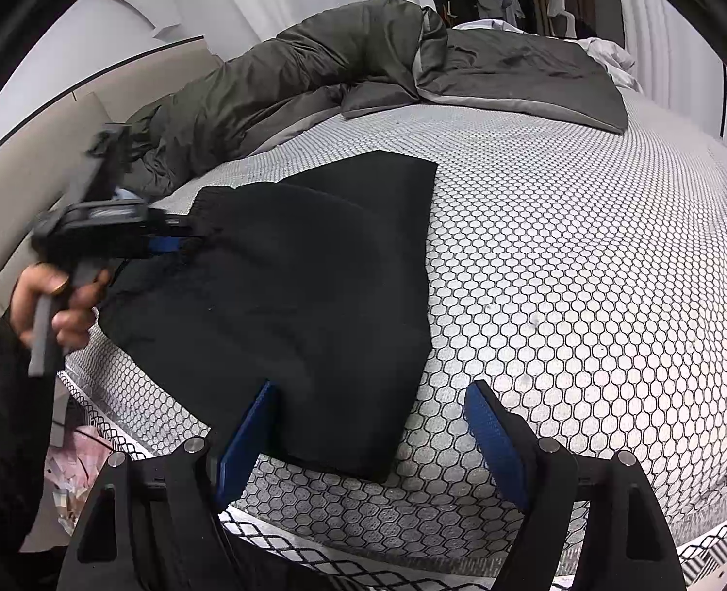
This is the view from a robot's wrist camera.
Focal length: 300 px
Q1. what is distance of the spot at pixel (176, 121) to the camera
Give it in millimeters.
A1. 649 mm

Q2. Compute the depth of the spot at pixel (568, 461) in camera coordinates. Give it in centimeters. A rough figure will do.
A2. 6 cm

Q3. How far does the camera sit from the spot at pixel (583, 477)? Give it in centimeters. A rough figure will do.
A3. 6 cm

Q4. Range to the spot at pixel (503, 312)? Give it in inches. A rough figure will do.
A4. 7 in

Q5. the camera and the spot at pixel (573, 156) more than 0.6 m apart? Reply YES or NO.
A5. NO

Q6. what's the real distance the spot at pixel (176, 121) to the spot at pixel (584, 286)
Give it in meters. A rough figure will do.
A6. 1.00 m

